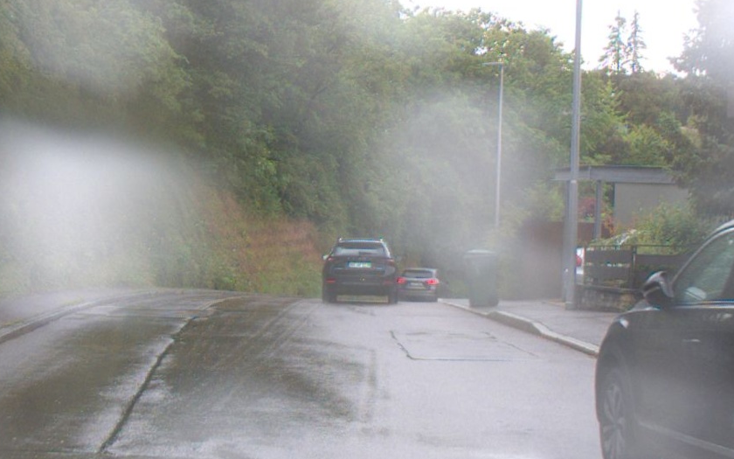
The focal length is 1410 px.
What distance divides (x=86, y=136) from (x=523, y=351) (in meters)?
22.7

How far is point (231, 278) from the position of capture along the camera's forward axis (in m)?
54.0

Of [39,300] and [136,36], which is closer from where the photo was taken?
[39,300]

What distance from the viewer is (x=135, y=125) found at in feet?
152

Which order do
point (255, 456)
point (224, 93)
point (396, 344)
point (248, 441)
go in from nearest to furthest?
point (255, 456)
point (248, 441)
point (396, 344)
point (224, 93)

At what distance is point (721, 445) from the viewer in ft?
22.4

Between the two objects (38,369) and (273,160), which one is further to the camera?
(273,160)

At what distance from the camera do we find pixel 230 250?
186 feet

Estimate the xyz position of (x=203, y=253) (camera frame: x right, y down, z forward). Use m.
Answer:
(-5.88, 0.86, 50.40)

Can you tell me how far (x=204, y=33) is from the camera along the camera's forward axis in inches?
2157

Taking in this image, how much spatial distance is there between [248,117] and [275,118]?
22.1 ft

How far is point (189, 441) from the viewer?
30.7ft

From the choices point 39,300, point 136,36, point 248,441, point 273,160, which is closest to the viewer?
point 248,441

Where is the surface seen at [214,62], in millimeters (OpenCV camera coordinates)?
(-6155, -6407, 56447)

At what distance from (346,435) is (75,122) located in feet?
81.8

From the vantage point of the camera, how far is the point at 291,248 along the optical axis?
67.3m

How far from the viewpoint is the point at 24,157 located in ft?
98.1

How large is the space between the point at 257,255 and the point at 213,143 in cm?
608

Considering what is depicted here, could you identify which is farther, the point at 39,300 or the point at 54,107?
the point at 54,107

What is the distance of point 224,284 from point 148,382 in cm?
4075

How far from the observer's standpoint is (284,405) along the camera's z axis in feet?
37.2

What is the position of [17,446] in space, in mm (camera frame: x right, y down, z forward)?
(-2233, 1322, 8874)

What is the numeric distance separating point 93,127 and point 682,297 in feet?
104
